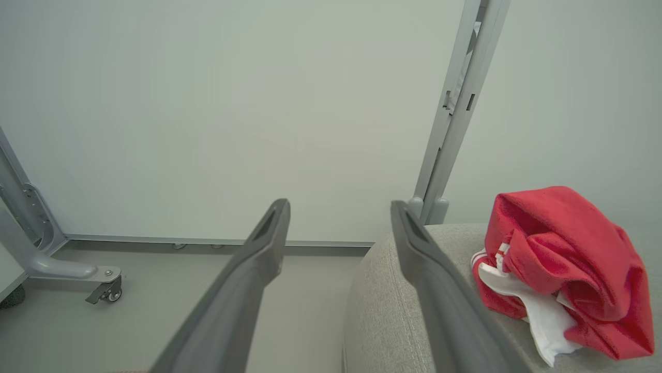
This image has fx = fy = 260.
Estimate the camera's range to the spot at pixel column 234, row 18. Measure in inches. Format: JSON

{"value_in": 17.6}

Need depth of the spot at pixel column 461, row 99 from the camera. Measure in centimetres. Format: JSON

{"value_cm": 54.3}

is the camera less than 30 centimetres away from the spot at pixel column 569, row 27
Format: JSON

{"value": false}

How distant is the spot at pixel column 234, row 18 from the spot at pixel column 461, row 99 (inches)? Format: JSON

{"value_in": 18.8}

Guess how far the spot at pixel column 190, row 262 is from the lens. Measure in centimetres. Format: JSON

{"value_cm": 72.1}

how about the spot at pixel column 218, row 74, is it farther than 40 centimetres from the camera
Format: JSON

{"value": true}

